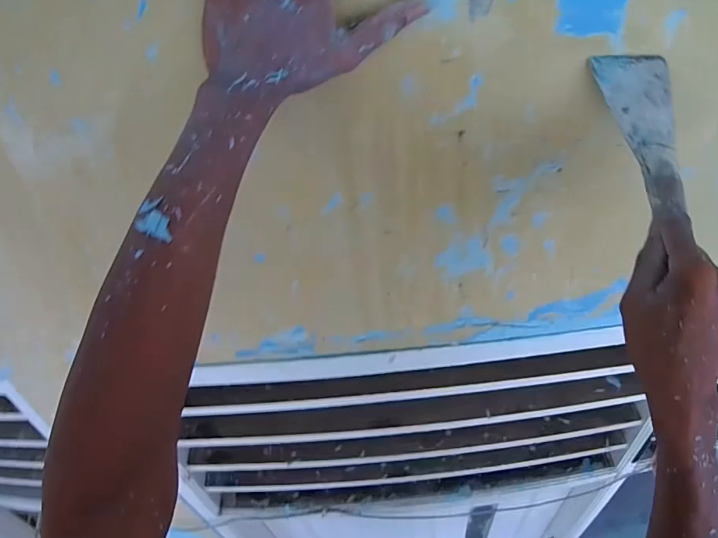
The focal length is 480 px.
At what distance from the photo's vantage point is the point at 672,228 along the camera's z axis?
0.888 feet

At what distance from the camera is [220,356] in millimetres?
527

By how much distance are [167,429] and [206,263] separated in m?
0.095

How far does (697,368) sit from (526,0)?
0.278m

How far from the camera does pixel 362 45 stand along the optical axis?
294 millimetres

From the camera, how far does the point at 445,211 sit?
1.354 ft

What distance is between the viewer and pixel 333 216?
1.366 ft

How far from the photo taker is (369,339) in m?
0.514

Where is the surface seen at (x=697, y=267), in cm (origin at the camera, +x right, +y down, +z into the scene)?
(20.6, -0.6, 24.2)

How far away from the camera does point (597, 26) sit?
29.8cm

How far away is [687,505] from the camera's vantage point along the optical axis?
239 millimetres

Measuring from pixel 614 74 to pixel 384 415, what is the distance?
53.3cm

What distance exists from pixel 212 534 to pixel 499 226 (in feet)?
3.101

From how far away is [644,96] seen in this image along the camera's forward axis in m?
0.308

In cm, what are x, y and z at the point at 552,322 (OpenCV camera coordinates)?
(21.4, 5.7, 50.2)

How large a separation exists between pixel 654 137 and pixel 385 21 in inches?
8.49

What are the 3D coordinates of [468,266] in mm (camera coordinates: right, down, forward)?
(104, -3, 450)

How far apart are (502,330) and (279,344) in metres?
0.245
